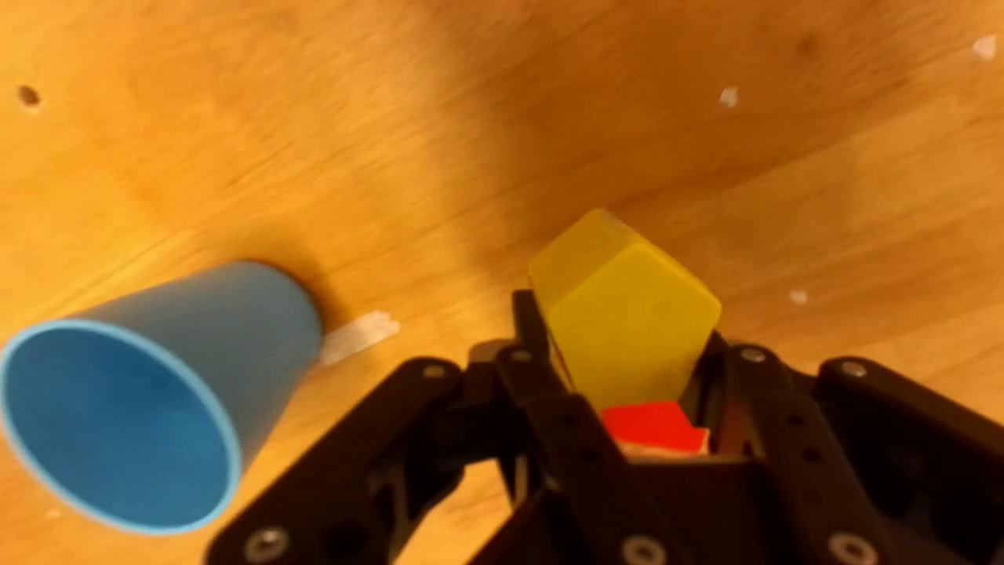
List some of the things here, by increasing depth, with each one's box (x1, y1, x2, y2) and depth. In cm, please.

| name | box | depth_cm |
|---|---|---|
| red block | [601, 402, 708, 453] | 19.8 |
| blue plastic cup | [0, 261, 322, 534] | 22.0 |

